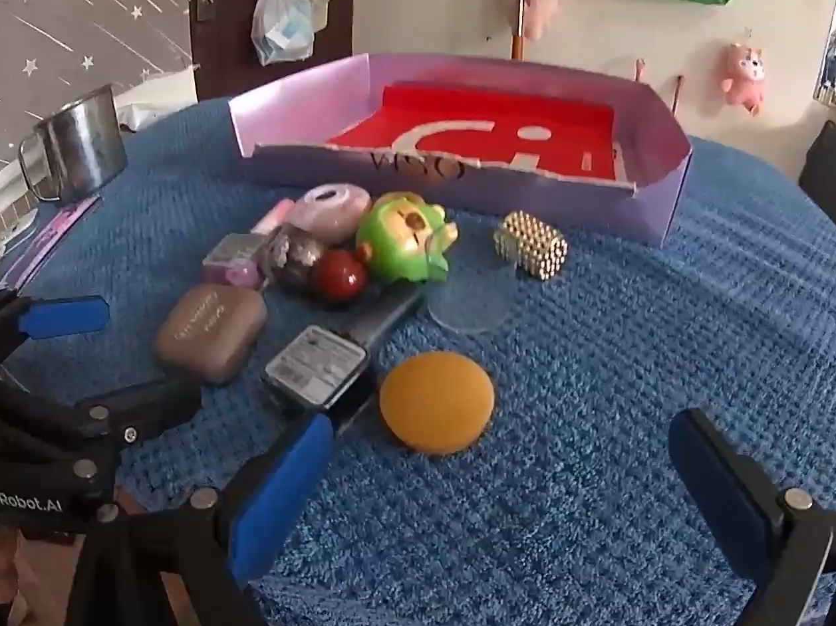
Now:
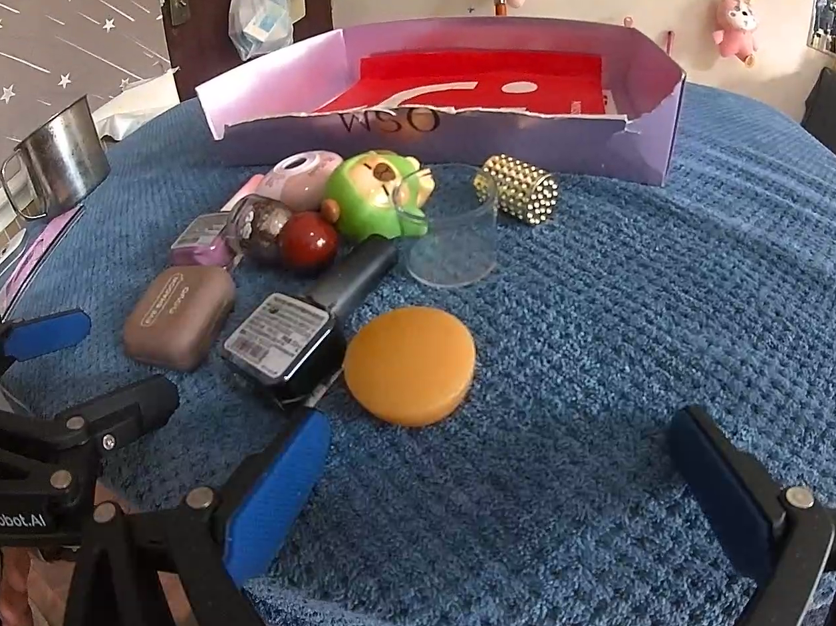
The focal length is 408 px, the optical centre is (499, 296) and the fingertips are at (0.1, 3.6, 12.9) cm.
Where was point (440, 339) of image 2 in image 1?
[462, 381]
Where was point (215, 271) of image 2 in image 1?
[249, 294]
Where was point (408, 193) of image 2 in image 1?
[436, 243]
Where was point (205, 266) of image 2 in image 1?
[238, 287]
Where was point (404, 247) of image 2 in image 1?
[427, 291]
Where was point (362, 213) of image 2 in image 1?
[393, 257]
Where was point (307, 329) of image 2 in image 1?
[346, 364]
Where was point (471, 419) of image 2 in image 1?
[485, 451]
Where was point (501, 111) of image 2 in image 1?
[521, 170]
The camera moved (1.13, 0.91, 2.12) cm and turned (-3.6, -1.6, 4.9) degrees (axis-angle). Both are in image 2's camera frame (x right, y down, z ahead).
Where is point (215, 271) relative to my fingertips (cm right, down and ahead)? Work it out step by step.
Same point in image 1: (249, 294)
Lens distortion: too large to triangulate
Depth by eye ≈ 14.0 cm
Right of the camera ≈ -11.8 cm
Down from the camera ≈ -1.1 cm
Offset = (right, down, depth) - fingertips = (-11.8, -1.1, 14.0) - (0.1, 3.6, 12.9) = (-11.9, -4.7, 1.1) cm
Between the fingers? no
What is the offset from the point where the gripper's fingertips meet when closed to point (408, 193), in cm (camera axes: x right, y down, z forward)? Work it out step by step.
Same point in image 1: (436, 243)
Lens distortion: too large to triangulate
Depth by eye ≈ 16.3 cm
Right of the camera ≈ -3.8 cm
Down from the camera ≈ -4.3 cm
Offset = (right, down, depth) - fingertips = (-3.8, -4.3, 16.3) - (0.1, 3.6, 12.9) = (-3.9, -7.9, 3.4) cm
Between the fingers? no
